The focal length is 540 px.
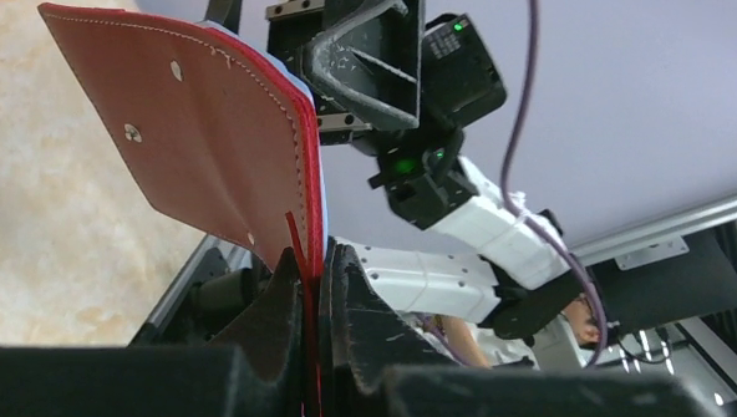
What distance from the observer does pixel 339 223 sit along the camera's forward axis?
0.860 metres

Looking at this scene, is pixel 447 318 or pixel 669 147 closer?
pixel 447 318

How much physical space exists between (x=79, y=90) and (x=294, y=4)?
0.909 ft

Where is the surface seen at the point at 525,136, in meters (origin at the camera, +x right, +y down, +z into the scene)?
(0.226, -0.105, 0.798)

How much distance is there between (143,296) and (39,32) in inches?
10.19

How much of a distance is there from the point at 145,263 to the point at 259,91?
0.430 m

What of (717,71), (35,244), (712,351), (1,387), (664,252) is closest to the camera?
(1,387)

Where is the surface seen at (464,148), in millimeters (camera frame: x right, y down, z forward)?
(138, -87, 792)

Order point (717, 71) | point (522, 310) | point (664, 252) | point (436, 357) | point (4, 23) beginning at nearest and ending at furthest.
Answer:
point (436, 357) → point (4, 23) → point (522, 310) → point (717, 71) → point (664, 252)

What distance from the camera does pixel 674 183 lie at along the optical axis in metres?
0.828

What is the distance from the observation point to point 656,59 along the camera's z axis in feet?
2.467

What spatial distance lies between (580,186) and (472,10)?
309 millimetres

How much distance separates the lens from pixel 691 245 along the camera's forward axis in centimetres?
96.2

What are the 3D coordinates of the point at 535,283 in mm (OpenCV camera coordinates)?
(169, 75, 566)

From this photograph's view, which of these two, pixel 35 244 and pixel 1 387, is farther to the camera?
pixel 35 244

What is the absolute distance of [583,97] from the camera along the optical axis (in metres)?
0.774

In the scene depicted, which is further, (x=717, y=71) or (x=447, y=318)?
(x=717, y=71)

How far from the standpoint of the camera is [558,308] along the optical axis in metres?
0.578

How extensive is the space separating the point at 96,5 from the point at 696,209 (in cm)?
86.9

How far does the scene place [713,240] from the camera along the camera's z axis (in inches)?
37.60

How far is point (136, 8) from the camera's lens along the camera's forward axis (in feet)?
2.214

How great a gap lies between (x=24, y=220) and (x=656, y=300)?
947mm

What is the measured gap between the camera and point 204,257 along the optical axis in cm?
60.8
